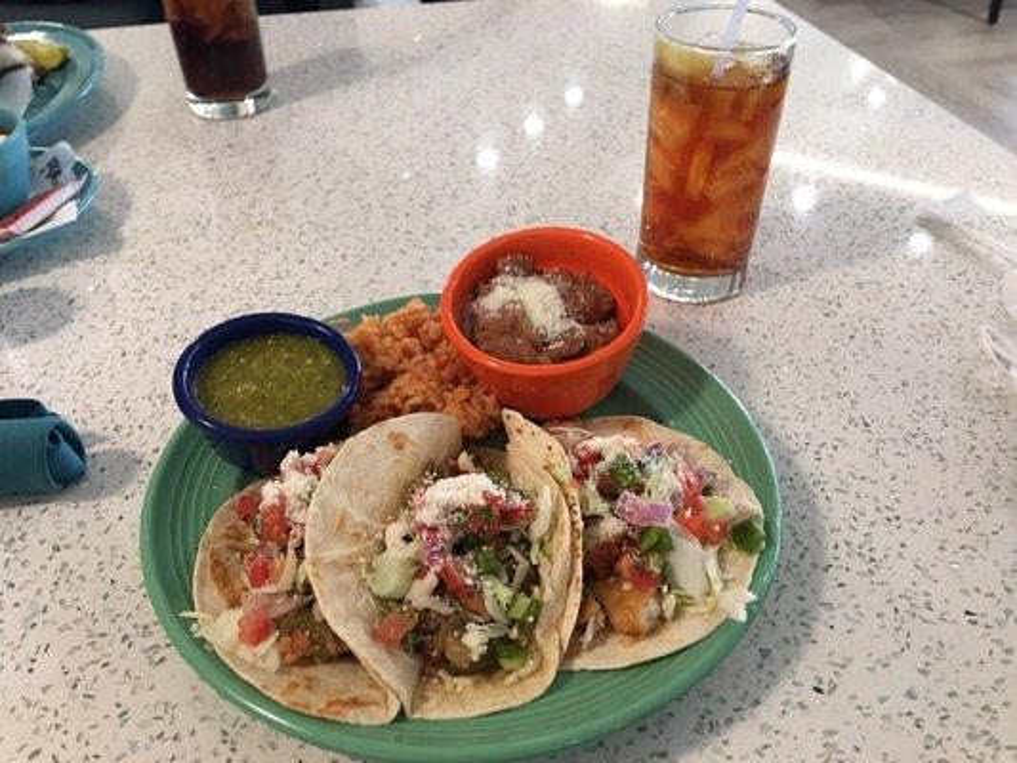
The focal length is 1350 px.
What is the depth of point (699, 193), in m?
0.67
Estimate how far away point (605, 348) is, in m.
0.61
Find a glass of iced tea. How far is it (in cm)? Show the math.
Position in the image: (708, 147)
Opposite edges: (685, 300), (731, 6)
Span in the image = √((731 - 685)² + (300 - 6)²) = 298 px
Real span ≈ 14.7 cm
Distance from the camera = focal length × real span / span in the image = 1350 × 14.7 / 298 = 66.6 cm
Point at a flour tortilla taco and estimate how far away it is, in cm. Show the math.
Position in the image: (445, 567)
Opposite edges: (365, 430), (525, 701)
Span in the image = √((525 - 365)² + (701 - 430)²) = 315 px
Real span ≈ 12.8 cm
Distance from the camera = focal length × real span / span in the image = 1350 × 12.8 / 315 = 54.9 cm
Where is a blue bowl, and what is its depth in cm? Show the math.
Position in the image: (264, 439)
Opposite edges: (178, 403), (359, 380)
Span in the image = √((359 - 178)² + (403 - 380)²) = 182 px
Real span ≈ 8.0 cm
Distance from the camera = focal length × real span / span in the image = 1350 × 8.0 / 182 = 59.3 cm
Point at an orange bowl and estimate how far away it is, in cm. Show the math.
Position in the image: (558, 376)
Opposite edges: (508, 407), (594, 233)
Span in the image = √((594 - 508)² + (407 - 233)²) = 194 px
Real span ≈ 9.0 cm
Distance from the camera = focal length × real span / span in the image = 1350 × 9.0 / 194 = 62.6 cm
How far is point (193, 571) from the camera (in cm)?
55.7
